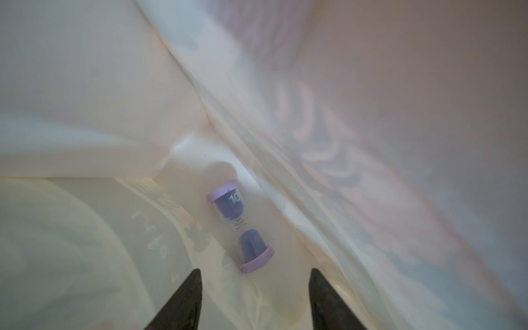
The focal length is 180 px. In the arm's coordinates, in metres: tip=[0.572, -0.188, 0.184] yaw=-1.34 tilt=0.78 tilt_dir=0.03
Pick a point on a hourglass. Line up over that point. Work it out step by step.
Hourglass: pixel (239, 226)
Going straight down, the gripper lands at: (234, 248)
Gap right in the image ≈ 0.006 m
Gap up in the image ≈ 0.027 m
Image right, in the arm's axes = (cos(yaw), sin(yaw)) = (cos(-1.34), sin(-1.34)) = (0.229, -0.973)
Image up, in the arm's axes = (-sin(yaw), cos(yaw)) = (0.973, 0.229)
Move = gap right × image right + gap up × image up = 0.006 × (0.229, -0.973) + 0.027 × (0.973, 0.229) = (0.028, 0.000) m
New position = tip + move = (0.572, -0.188) + (0.028, 0.000) = (0.600, -0.188) m
Distance to move = √(0.028² + 0.000²) = 0.028 m
Lined up before moving (within 0.02 m)? 0.028 ≥ 0.02, so no
